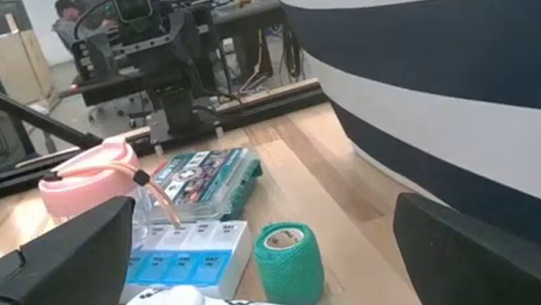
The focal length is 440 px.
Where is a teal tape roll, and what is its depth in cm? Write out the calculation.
Position in the image: (286, 245)
Opposite edges: (258, 271), (319, 259)
Size in the image = sqrt((319 - 258)^2 + (271 - 259)^2) = 62 px
Physical size: about 4.7 cm
Depth = focal length * physical size / size in the image = 440 * 4.7 / 62 = 33.4 cm
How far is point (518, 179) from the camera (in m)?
0.246
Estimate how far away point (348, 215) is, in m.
0.436
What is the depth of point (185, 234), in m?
0.418
